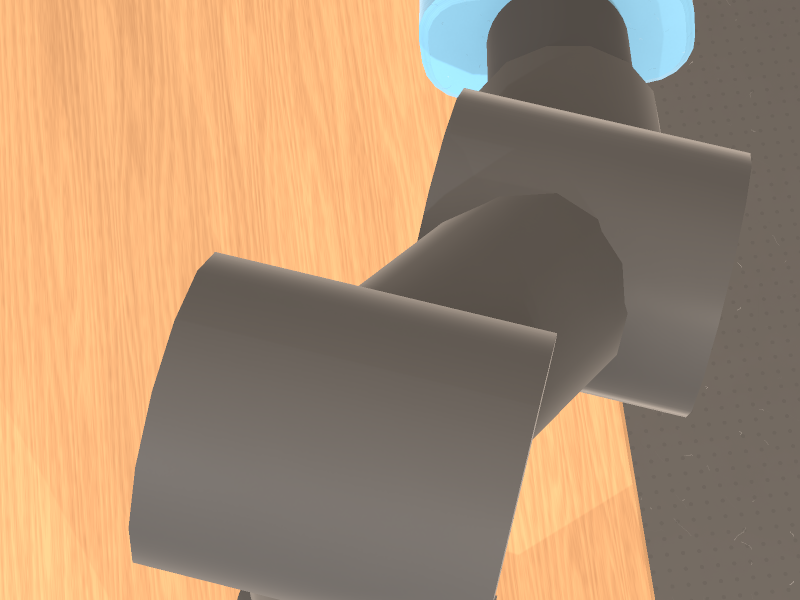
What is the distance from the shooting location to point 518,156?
0.58 meters

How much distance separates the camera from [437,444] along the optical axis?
18.25 inches

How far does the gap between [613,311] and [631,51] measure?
174mm

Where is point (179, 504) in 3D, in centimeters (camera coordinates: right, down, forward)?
(-5.3, 4.9, 47.3)

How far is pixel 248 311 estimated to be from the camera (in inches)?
18.89

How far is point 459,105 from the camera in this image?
0.59 meters

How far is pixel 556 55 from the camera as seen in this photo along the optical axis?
2.098 feet

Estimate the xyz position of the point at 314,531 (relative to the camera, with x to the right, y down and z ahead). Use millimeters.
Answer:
(-20, 55, 469)

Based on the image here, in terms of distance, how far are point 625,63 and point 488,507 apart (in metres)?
0.23

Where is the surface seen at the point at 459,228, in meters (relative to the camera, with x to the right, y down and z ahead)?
(0.017, -0.020, 0.552)

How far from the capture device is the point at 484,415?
1.530ft

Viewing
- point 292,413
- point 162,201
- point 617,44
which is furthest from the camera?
point 162,201

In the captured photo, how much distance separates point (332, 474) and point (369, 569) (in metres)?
0.03

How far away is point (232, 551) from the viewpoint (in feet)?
1.56

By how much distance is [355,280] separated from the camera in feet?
3.13

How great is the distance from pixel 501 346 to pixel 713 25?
165.1 centimetres

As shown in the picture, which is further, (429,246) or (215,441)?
(429,246)

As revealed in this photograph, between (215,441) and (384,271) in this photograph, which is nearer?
(215,441)

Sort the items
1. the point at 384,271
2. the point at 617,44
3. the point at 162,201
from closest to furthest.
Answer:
the point at 384,271, the point at 617,44, the point at 162,201

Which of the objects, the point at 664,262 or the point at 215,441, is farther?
the point at 664,262

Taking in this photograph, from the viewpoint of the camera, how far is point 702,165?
1.909 feet

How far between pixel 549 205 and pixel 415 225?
401mm

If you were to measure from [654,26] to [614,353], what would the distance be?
0.17m
